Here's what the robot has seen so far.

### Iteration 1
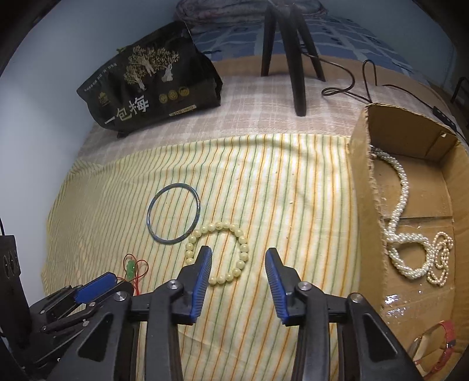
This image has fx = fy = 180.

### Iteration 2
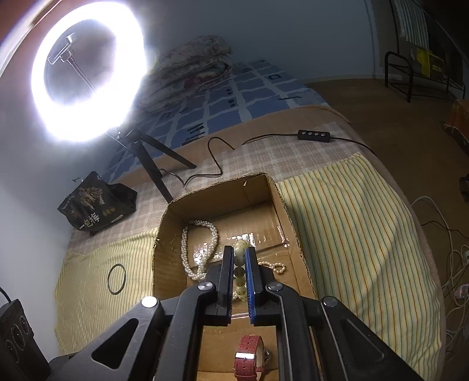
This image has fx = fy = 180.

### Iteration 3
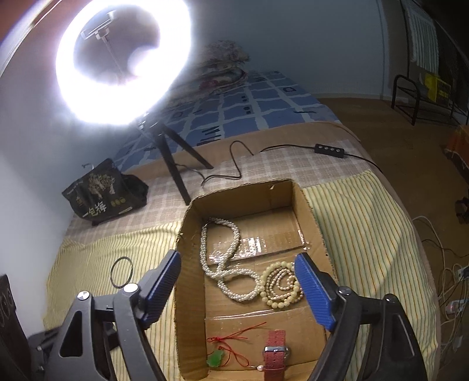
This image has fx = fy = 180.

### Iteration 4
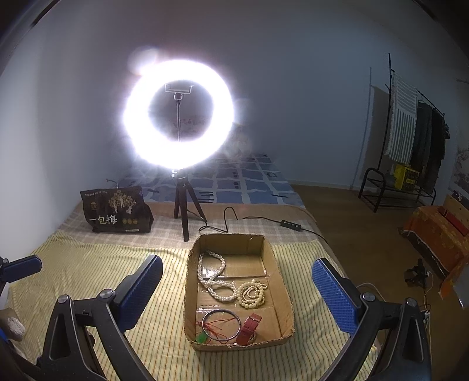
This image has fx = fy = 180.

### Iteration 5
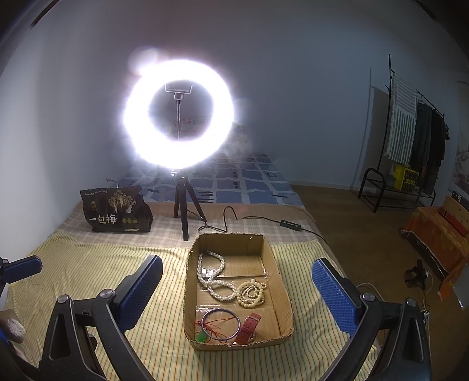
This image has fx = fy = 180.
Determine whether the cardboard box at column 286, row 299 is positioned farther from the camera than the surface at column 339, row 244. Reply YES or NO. NO.
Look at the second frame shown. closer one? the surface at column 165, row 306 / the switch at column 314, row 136 surface at column 165, row 306
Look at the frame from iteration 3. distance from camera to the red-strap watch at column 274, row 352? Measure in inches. 4.9
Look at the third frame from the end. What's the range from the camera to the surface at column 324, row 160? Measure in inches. 13.8
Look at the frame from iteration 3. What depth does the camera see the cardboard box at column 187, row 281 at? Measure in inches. 8.5
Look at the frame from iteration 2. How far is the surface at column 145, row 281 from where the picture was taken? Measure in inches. 10.9
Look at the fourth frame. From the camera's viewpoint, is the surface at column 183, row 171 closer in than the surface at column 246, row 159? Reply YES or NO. YES.
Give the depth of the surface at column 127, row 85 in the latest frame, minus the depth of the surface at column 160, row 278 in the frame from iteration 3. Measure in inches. 27.9
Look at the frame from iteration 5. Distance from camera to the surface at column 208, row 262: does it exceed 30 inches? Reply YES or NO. NO.
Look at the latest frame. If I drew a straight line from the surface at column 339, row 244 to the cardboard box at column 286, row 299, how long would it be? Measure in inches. 37.5
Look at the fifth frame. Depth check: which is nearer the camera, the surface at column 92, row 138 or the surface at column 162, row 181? surface at column 92, row 138
